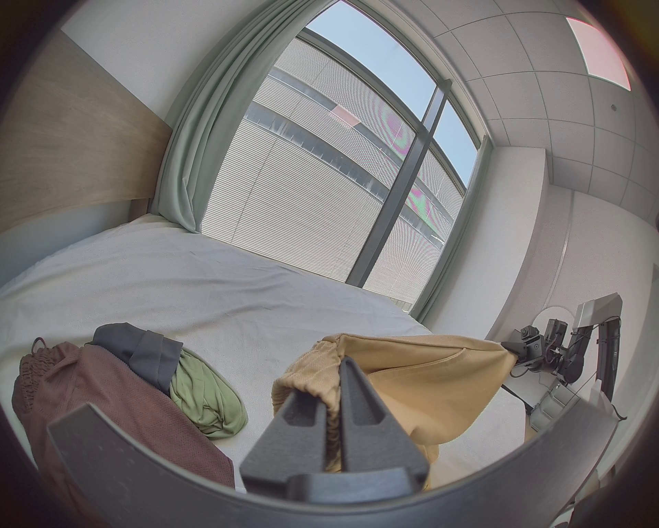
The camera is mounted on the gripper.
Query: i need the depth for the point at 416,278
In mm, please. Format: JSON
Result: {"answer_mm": 1930}
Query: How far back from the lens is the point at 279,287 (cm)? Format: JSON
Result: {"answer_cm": 76.9}
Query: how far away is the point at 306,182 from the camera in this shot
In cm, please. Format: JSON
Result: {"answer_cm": 115.9}
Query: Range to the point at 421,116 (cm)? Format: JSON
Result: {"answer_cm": 135.9}
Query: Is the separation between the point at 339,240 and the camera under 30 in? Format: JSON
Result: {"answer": false}
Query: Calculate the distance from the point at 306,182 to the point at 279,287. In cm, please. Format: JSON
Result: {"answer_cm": 77.4}
